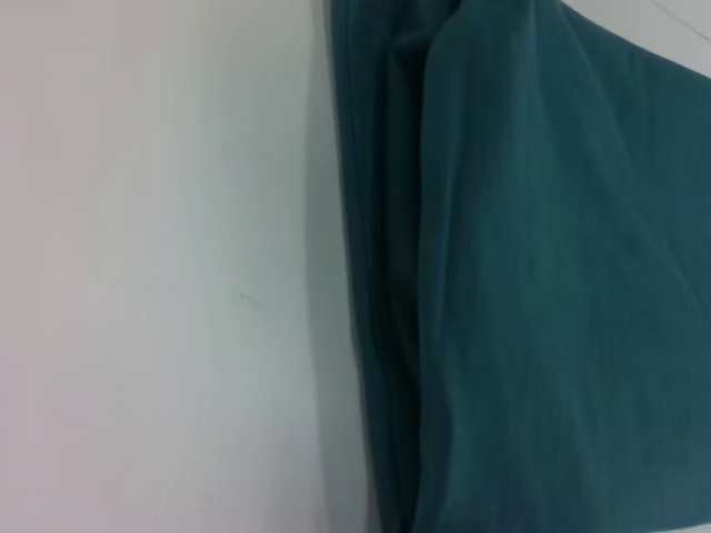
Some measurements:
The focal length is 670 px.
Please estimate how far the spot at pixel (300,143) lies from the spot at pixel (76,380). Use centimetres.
10.1 centimeters.
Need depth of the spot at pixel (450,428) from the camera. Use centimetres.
19.2 centimeters.
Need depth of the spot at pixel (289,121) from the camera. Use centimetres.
21.8 centimeters.
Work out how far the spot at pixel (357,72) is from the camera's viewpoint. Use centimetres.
23.3 centimeters.
